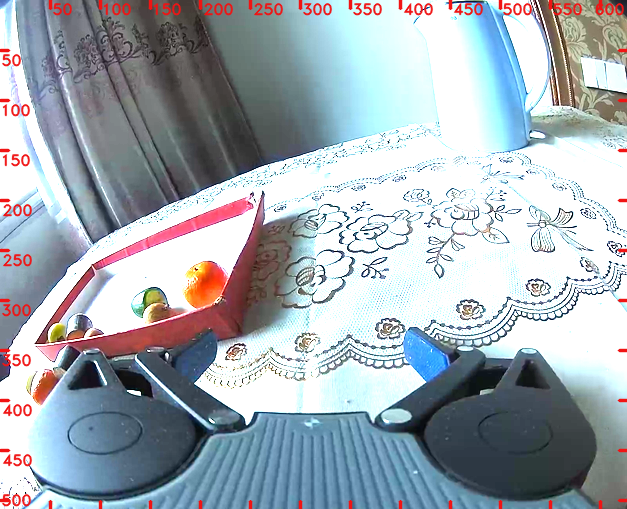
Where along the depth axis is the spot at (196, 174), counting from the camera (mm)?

Approximately 1021 mm.

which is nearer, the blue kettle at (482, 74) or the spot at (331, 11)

The blue kettle at (482, 74).

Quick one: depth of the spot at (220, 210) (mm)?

Approximately 356 mm.

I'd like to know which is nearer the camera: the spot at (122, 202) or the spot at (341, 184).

The spot at (341, 184).

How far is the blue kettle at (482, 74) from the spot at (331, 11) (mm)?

Approximately 829 mm.

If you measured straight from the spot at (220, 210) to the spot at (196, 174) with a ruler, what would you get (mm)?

Approximately 782 mm.

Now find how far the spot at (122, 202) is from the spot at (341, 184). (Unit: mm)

Approximately 746 mm.

